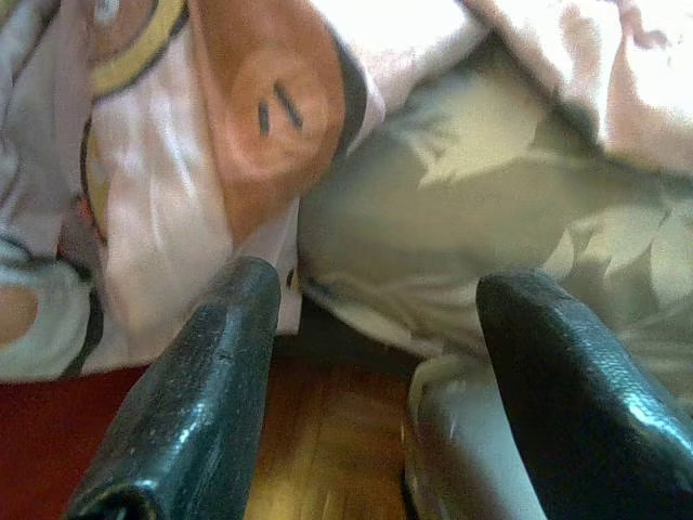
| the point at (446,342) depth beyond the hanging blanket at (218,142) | 6.7 inches |
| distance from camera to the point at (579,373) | 2.5 inches |
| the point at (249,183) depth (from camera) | 6.5 inches |
